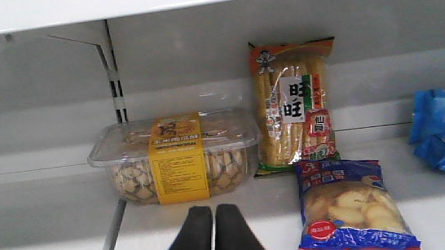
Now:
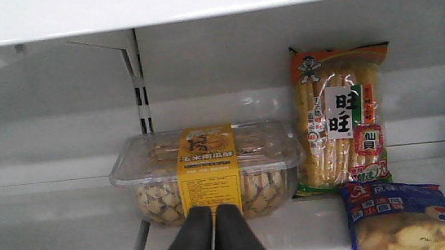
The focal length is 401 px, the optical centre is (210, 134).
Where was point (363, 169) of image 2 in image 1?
[315, 149]
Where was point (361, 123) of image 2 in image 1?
[311, 108]
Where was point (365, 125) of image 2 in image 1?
[315, 110]
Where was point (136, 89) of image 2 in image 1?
[111, 82]
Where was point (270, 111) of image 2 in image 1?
[234, 101]
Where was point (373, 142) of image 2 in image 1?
[322, 124]
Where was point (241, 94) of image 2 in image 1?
[207, 86]
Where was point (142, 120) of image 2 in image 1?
[117, 110]
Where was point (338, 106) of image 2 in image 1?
[291, 94]
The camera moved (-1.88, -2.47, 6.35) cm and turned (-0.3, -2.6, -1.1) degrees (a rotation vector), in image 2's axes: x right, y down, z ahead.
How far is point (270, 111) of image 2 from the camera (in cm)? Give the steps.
Match in image 1: (234, 101)
Lens distortion: small
With the camera's turn undone = (234, 101) rotated by (0.3, 2.6, 1.1) degrees = (253, 99)
Disparity in x = 253 − 270 = -17 px
Pixels from centre = 253 − 210 = 43 px
Depth = (focal length × move right − pixels from centre × move ahead) / disparity = (401 × (-1.88) − 43 × 6.35) / (-17) = (-753.88 − 273.05) / (-17) = -1026.93 / (-17) = 60.4 cm
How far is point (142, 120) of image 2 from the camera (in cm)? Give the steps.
Match in image 1: (117, 110)
Lens distortion: small
With the camera's turn undone = (117, 110) rotated by (0.3, 2.6, 1.1) degrees = (136, 107)
Disparity in y = 107 − 120 = -13 px
Pixels from centre = 107 − 134 = -27 px
Depth = (focal length × move down − pixels from centre × move ahead) / disparity = (401 × (-2.47) − (-27) × 6.35) / (-13) = (-990.47 − (-171.45)) / (-13) = -819.02 / (-13) = 63.0 cm
